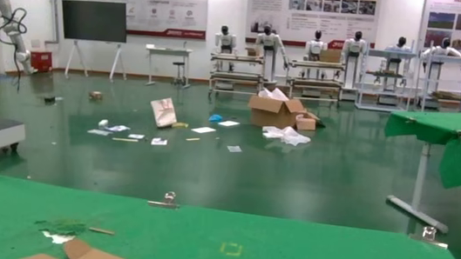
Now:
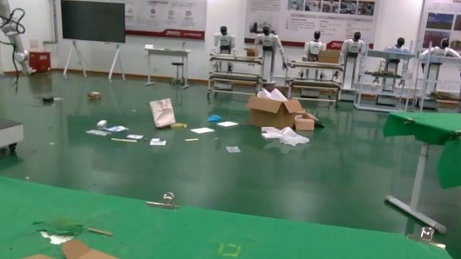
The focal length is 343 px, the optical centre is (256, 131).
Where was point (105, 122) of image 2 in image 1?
[107, 121]
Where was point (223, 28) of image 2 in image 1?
[224, 27]
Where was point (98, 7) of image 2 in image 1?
[99, 7]
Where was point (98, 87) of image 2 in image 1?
[100, 87]
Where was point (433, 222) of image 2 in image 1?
[435, 221]
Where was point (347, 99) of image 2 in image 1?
[348, 99]
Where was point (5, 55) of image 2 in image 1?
[7, 54]
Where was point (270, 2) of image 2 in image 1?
[271, 1]
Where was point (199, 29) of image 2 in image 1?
[200, 28]
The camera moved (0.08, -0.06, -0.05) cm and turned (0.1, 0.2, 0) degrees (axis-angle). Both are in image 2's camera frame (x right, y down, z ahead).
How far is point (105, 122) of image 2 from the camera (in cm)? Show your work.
Same point in image 1: (107, 121)
Lens distortion: small
Without the rotation = (107, 121) rotated by (-0.1, -0.2, 0) degrees = (106, 122)
Shift in x = 106 - 105 = 1 px, too small to triangulate
Depth ≈ 437.2 cm
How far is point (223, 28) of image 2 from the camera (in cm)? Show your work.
Same point in image 1: (224, 27)
Lens distortion: small
Without the rotation = (224, 27) rotated by (-0.1, -0.2, 0) degrees = (223, 28)
Shift in x = 223 - 223 = 0 px, too small to triangulate
Depth ≈ 707.8 cm
